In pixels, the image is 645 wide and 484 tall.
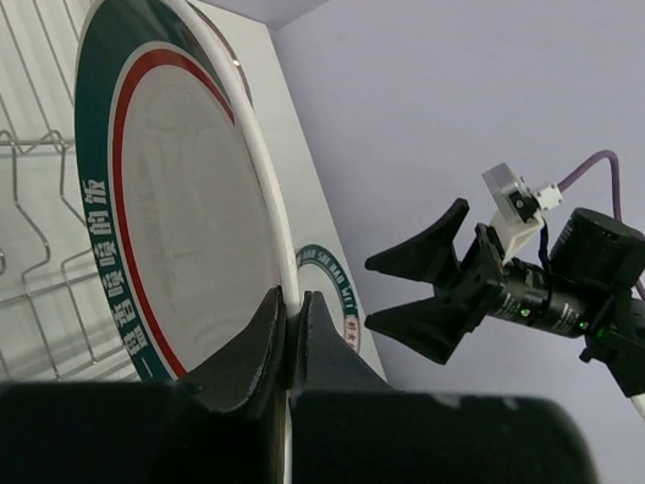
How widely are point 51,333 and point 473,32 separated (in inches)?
26.93

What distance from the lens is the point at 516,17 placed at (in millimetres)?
694

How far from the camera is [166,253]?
21.2 centimetres

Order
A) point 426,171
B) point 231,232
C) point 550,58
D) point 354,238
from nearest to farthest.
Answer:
point 231,232 → point 550,58 → point 426,171 → point 354,238

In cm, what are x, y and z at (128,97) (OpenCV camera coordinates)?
(-7.7, -5.7, 18.7)

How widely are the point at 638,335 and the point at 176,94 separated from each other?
43.0 centimetres

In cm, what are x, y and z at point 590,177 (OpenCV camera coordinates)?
(39.5, -9.5, 70.4)

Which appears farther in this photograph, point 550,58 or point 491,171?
point 550,58

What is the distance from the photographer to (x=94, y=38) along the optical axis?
0.183 metres

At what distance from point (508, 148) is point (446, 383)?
1.386 ft

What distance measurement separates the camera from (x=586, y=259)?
0.417 meters

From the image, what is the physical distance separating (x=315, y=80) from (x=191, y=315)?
27.49 inches

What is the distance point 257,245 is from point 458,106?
66.4 centimetres

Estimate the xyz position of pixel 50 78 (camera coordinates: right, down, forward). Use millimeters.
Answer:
(-231, -138, 399)

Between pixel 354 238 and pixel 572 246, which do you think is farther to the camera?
pixel 354 238

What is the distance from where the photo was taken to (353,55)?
0.799 m

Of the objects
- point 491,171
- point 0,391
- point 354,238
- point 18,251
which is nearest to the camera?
point 0,391

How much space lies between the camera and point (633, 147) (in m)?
0.673

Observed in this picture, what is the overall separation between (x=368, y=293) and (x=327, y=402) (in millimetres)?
848

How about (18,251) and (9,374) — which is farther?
(18,251)

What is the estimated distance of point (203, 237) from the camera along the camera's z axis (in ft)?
0.639

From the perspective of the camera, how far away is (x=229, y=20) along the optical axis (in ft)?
2.286

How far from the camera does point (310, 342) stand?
0.097 m
